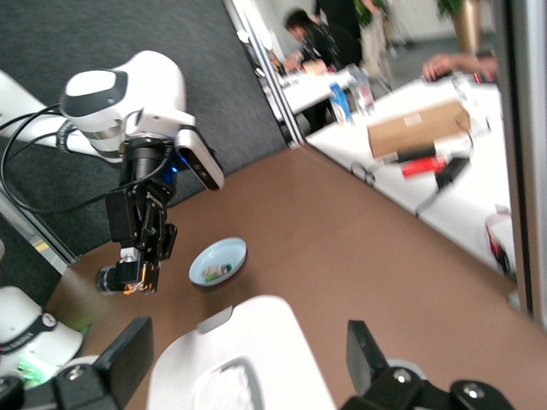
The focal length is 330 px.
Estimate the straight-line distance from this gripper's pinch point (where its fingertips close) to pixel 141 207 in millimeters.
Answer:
304

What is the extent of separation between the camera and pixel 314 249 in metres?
0.845

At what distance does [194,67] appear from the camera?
139.0 centimetres

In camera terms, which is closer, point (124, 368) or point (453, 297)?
point (124, 368)

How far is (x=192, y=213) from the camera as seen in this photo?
1368 millimetres

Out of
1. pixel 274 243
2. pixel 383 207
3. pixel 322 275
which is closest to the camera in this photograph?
pixel 322 275

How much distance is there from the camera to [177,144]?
0.434m

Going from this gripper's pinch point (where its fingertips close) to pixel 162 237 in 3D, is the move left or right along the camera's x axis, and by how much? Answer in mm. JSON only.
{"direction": "left", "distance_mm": 138}

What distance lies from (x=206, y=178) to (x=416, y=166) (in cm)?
69.7

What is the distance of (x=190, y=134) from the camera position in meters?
0.438

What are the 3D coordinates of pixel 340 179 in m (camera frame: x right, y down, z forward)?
(0.214, -0.089, 1.092)

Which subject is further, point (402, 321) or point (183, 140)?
point (402, 321)

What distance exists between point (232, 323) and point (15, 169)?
1.351 metres

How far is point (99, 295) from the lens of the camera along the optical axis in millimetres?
1122

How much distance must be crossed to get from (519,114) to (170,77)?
1.464ft

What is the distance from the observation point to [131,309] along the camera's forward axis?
96.7 cm

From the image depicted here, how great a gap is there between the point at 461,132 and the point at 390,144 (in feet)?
0.694

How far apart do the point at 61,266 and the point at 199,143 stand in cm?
137.7

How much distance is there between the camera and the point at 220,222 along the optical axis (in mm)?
1200

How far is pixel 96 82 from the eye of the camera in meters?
0.427

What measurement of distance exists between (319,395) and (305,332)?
0.277 m

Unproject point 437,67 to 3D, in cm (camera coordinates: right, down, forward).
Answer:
(68.6, -59.0, 139.4)

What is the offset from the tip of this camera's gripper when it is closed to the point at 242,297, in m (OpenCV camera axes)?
(-0.071, 0.163, 0.644)

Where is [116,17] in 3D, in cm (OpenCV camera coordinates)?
(-61.3, -73.1, 126.3)

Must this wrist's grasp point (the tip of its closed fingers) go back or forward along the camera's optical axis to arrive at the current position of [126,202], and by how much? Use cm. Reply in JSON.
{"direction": "forward", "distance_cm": 23.8}

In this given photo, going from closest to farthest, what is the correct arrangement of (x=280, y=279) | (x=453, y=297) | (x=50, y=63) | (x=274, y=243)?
(x=453, y=297)
(x=280, y=279)
(x=274, y=243)
(x=50, y=63)

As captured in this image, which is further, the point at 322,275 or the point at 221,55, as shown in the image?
the point at 221,55
